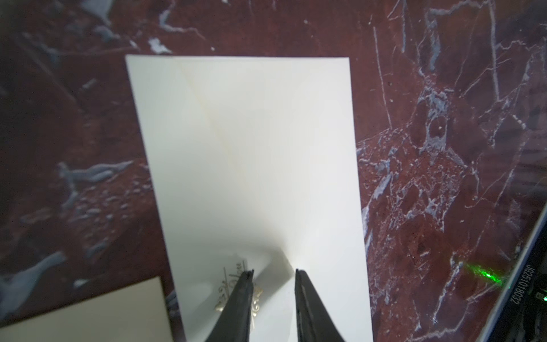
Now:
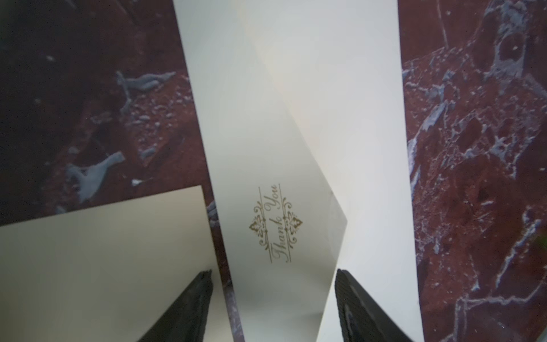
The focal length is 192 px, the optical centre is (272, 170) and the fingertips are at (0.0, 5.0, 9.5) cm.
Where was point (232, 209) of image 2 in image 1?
[194, 293]
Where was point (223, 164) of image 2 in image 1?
[181, 250]
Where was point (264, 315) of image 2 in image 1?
out of view
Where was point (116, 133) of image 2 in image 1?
[55, 231]
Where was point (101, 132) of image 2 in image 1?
[35, 232]
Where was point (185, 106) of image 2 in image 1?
[143, 195]
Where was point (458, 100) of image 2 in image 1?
[400, 171]
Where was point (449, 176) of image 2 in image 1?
[395, 236]
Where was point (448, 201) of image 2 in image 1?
[395, 256]
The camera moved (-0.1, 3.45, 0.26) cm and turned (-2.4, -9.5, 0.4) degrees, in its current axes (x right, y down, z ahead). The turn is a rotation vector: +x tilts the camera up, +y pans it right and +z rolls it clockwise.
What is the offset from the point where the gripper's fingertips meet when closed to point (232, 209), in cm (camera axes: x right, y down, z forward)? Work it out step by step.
In image 1: (194, 293)
Lens distortion: small
Corrected for the turn = (194, 293) rotated by (2.4, 9.5, -0.4) degrees = (231, 277)
Disparity in y = 277 - 209 = 68 px
Pixels from centre = 277 - 170 = 107 px
Depth = (focal length * move down - pixels from centre * move ahead) / disparity = (192 * 3.45 - 107 * 0.26) / 68 = (662.4 - 27.82) / 68 = 634.58 / 68 = 9.3 cm
Right of the camera = (x - centre x) * depth / focal length = (232 - 272) * 9.3 / 192 = -1.9 cm
Down from the camera = (y - centre y) * depth / focal length = (209 - 170) * 9.3 / 192 = 1.9 cm
From the fingertips = (right, down, depth) - fingertips = (-1.9, 1.9, 9.3) - (0.0, 5.0, 9.5) = (-1.9, -3.1, -0.2) cm
Would closing now pinch that exact spot? no
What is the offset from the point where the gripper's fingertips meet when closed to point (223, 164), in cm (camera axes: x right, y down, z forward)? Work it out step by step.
In image 1: (181, 250)
Lens distortion: small
Corrected for the turn = (181, 250) rotated by (2.4, 9.5, -0.4) degrees = (219, 237)
Disparity in y = 237 - 164 = 73 px
Pixels from centre = 237 - 170 = 67 px
Depth = (focal length * move down - pixels from centre * move ahead) / disparity = (192 * 3.45 - 67 * 0.26) / 73 = (662.4 - 17.42) / 73 = 644.98 / 73 = 8.8 cm
Right of the camera = (x - centre x) * depth / focal length = (223 - 272) * 8.8 / 192 = -2.2 cm
Down from the camera = (y - centre y) * depth / focal length = (164 - 170) * 8.8 / 192 = -0.3 cm
From the fingertips = (right, down, depth) - fingertips = (-2.2, -0.3, 8.8) - (0.0, 5.0, 9.5) = (-2.2, -5.3, -0.7) cm
Would closing now pinch that exact spot? no
